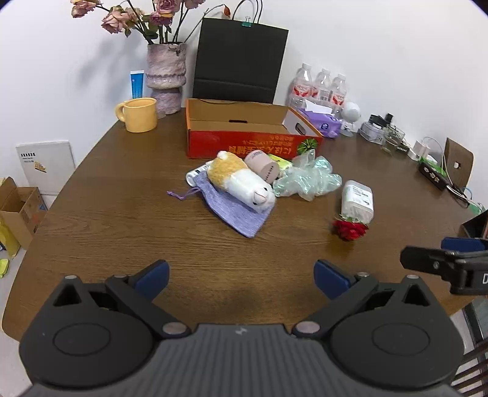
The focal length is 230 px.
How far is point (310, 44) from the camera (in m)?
0.64
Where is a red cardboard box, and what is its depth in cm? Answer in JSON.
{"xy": [282, 134], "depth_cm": 50.1}
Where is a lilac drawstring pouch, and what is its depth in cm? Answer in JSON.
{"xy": [234, 213], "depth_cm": 36.4}
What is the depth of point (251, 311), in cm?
26.3
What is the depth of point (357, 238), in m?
0.39
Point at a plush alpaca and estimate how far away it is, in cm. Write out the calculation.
Position in the image: (227, 171)
Endpoints: (212, 162), (275, 201)
Apparent size = √((275 - 212)² + (201 - 162)²) = 74 px
Actual size ≈ 12.0 cm
Depth = focal length × actual size / apparent size = 230 × 12.0 / 74 = 37.3 cm
